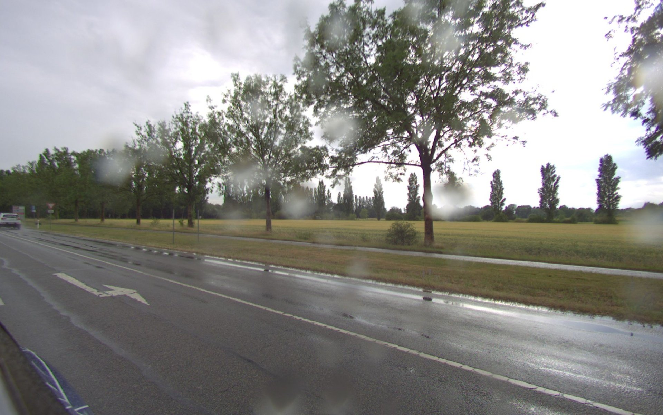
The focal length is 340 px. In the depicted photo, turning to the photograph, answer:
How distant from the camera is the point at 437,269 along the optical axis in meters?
10.5

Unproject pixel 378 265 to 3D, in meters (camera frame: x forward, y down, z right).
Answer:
(11.38, 1.90, 1.73)

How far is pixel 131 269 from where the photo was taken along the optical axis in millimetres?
9523

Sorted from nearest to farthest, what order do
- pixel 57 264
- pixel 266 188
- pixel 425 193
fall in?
pixel 57 264
pixel 425 193
pixel 266 188

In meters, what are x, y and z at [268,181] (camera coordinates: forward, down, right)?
(26.61, -1.89, -4.44)

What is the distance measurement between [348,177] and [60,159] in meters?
62.0

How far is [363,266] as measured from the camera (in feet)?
37.0

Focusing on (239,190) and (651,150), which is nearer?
(651,150)

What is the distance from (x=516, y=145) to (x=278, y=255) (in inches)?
598

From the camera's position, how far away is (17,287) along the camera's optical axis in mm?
7009

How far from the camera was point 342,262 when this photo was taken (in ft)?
39.9

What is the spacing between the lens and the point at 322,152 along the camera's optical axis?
20702 millimetres

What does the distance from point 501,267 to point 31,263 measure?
1441cm

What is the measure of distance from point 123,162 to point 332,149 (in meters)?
36.3

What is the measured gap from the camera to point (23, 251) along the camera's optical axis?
14.1 metres

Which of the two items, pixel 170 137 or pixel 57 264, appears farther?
pixel 170 137

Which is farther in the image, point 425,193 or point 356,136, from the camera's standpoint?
point 425,193

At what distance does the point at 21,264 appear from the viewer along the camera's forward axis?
10436 millimetres

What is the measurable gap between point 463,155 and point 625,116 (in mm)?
7275

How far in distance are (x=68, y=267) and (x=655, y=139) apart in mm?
17976

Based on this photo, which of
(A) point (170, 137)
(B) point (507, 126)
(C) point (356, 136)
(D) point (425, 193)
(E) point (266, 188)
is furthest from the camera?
(A) point (170, 137)

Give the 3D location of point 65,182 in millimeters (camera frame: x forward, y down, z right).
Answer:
(52371, -3550, -39644)

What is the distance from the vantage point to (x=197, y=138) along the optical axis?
33104 millimetres
